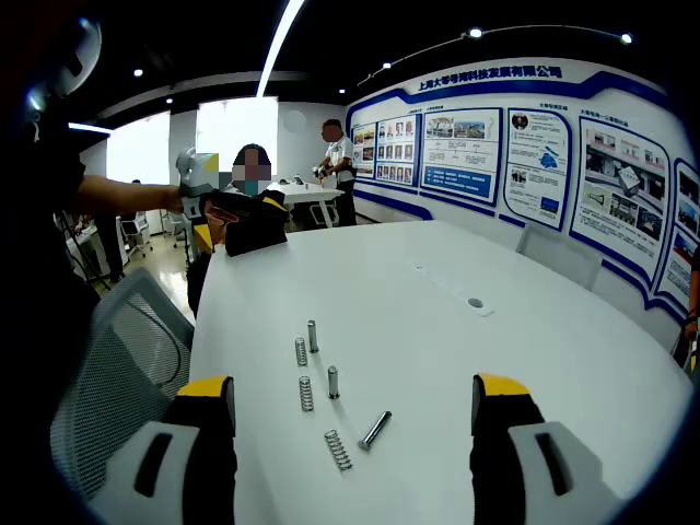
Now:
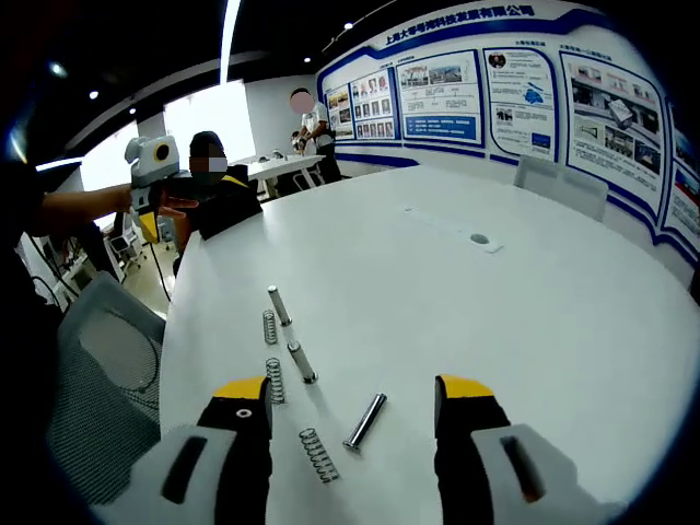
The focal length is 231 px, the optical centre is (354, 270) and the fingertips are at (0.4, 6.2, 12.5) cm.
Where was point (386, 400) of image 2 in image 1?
[391, 416]
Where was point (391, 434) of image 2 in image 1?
[392, 440]
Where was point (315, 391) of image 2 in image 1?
[337, 404]
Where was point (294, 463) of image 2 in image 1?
[318, 455]
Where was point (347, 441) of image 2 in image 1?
[361, 441]
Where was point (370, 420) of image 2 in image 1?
[378, 429]
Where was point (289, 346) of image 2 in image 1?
[329, 369]
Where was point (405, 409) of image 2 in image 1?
[404, 424]
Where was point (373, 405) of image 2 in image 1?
[380, 418]
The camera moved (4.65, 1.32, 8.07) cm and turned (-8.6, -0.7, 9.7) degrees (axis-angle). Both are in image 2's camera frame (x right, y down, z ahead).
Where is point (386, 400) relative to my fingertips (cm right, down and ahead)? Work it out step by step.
In image 1: (391, 416)
Lens distortion: too large to triangulate
Estimated depth ≈ 18.8 cm
Right of the camera ≈ 3.0 cm
Down from the camera ≈ 12.0 cm
Offset = (right, down, depth) − fingertips = (3.0, 12.0, 18.8) − (0.4, 6.2, 12.5) = (2.6, 5.8, 6.3) cm
Between the fingers? no
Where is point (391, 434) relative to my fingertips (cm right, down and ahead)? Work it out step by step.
In image 1: (392, 440)
Lens distortion: too large to triangulate
Estimated depth ≈ 15.9 cm
Right of the camera ≈ 3.1 cm
Down from the camera ≈ 14.0 cm
Offset = (right, down, depth) − fingertips = (3.1, 14.0, 15.9) − (0.4, 6.2, 12.5) = (2.7, 7.8, 3.4) cm
Between the fingers? no
